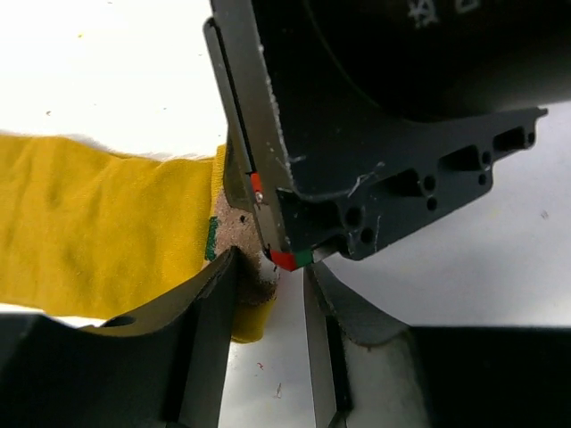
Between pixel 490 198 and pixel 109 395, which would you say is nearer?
pixel 109 395

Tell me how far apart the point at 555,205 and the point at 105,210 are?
20.7cm

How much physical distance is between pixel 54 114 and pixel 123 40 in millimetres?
52

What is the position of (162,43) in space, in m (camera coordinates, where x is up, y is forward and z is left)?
(0.088, 0.175, 0.061)

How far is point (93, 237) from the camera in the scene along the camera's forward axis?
0.16 meters

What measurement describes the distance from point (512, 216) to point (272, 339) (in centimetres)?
12.5

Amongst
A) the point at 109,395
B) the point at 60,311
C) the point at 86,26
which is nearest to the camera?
the point at 109,395

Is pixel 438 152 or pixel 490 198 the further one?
pixel 490 198

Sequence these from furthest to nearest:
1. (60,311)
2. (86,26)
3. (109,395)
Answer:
(86,26) → (60,311) → (109,395)

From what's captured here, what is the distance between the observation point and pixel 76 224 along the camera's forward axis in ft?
0.53

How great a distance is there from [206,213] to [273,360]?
0.248 feet

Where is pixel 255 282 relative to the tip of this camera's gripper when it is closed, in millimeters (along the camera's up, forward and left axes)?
(-11, 0, 6)

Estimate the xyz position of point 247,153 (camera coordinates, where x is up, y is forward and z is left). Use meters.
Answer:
(0.012, 0.066, 0.007)

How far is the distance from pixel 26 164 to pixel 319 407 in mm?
171

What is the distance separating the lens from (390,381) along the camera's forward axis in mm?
39

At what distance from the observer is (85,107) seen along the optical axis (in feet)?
0.58

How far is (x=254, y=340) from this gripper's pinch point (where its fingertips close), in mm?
38

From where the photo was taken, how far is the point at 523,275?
0.16 m

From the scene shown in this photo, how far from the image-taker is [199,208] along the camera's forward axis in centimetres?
15.7

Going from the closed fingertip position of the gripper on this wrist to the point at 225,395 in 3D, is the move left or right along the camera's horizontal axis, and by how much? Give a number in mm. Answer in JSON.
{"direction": "left", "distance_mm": 22}

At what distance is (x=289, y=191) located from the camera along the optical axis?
5.5cm

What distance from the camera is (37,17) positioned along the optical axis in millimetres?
180

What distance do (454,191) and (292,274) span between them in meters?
0.10

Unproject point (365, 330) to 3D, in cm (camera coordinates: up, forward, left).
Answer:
(-2.3, 6.9, -1.6)

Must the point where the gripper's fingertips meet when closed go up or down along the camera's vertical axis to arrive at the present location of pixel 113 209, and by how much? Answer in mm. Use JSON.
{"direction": "up", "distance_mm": 21}

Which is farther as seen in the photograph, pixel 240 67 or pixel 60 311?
pixel 60 311

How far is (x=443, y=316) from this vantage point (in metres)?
0.16
